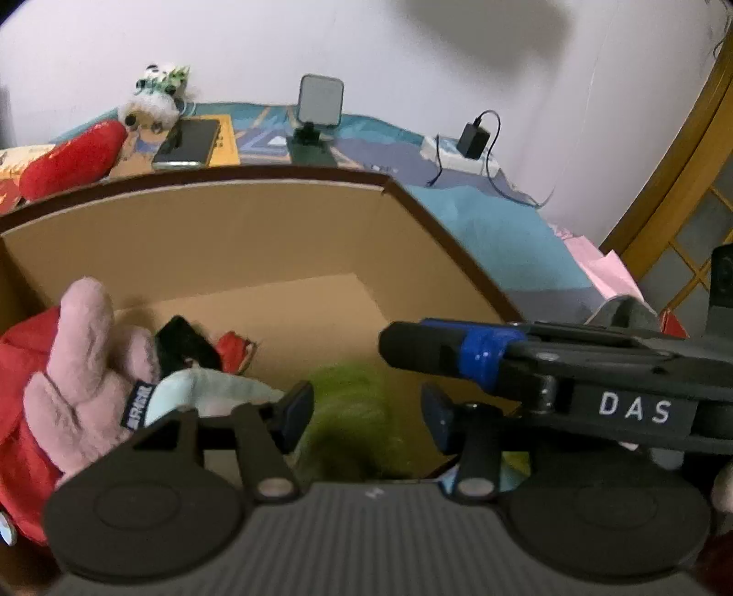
how far apart the phone stand near (319, 110) and the point at (418, 147)
I need it in centimeters. 26.7
depth of the phone stand near (319, 110)
I need it in centimeters. 44.4
Where along the depth axis is the white power strip near (456, 157), counting from the camera in centimeters? 60.8
